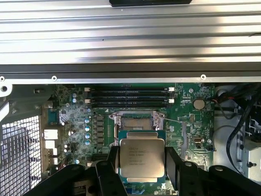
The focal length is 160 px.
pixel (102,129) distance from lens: 0.305 meters
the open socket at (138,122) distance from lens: 0.301 meters
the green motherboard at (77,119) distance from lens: 0.309 meters
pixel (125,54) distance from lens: 0.325 meters
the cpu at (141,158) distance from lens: 0.139 meters
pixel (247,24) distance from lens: 0.315 meters
